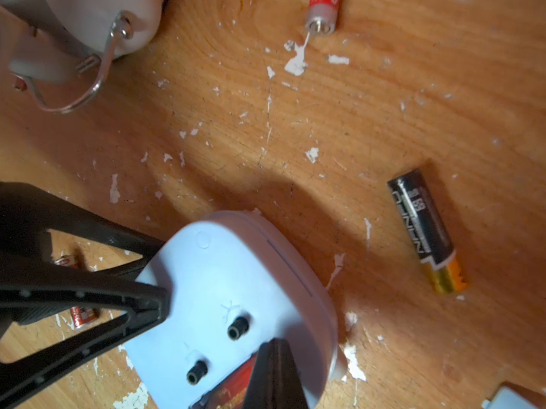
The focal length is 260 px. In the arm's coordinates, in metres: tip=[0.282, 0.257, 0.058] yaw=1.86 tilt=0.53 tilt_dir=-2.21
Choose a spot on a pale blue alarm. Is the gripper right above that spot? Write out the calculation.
Pale blue alarm: at (233, 282)
Spot straight below the gripper: (282, 344)
Gap right in the image ≈ -0.021 m
Gap up in the image ≈ 0.022 m
Image right, in the arm's axes = (cos(yaw), sin(yaw)) = (cos(1.86), sin(1.86)) = (-0.285, 0.958)
Image up, in the arm's axes = (-sin(yaw), cos(yaw)) = (-0.958, -0.285)
Move = gap right · image right + gap up · image up = -0.021 · (-0.285, 0.958) + 0.022 · (-0.958, -0.285) = (-0.015, -0.026) m
New position = tip + move = (0.282, 0.257) + (-0.015, -0.026) = (0.267, 0.231) m
Distance to move = √((-0.015)² + (-0.026)²) = 0.030 m
Lined up (within 0.02 m)? 0.030 ≥ 0.02, so no
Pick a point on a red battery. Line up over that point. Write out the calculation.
Red battery: at (233, 391)
Spot straight below the gripper: (282, 344)
Gap right in the image ≈ -0.021 m
Gap up in the image ≈ -0.021 m
Image right, in the arm's axes = (cos(yaw), sin(yaw)) = (cos(1.86), sin(1.86)) = (-0.285, 0.958)
Image up, in the arm's axes = (-sin(yaw), cos(yaw)) = (-0.958, -0.285)
Move = gap right · image right + gap up · image up = -0.021 · (-0.285, 0.958) + (-0.021) · (-0.958, -0.285) = (0.026, -0.014) m
New position = tip + move = (0.282, 0.257) + (0.026, -0.014) = (0.308, 0.243) m
Distance to move = √(0.026² + (-0.014)²) = 0.030 m
Already lined up (within 0.02 m)? 0.030 ≥ 0.02, so no
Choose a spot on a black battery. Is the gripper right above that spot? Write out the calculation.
Black battery: at (427, 231)
Spot straight below the gripper: (282, 344)
Gap right in the image ≈ 0.053 m
Gap up in the image ≈ 0.043 m
Image right, in the arm's axes = (cos(yaw), sin(yaw)) = (cos(1.86), sin(1.86)) = (-0.285, 0.958)
Image up, in the arm's axes = (-sin(yaw), cos(yaw)) = (-0.958, -0.285)
Move = gap right · image right + gap up · image up = 0.053 · (-0.285, 0.958) + 0.043 · (-0.958, -0.285) = (-0.056, 0.039) m
New position = tip + move = (0.282, 0.257) + (-0.056, 0.039) = (0.226, 0.296) m
Distance to move = √((-0.056)² + 0.039²) = 0.068 m
Lined up (within 0.02 m)? 0.068 ≥ 0.02, so no
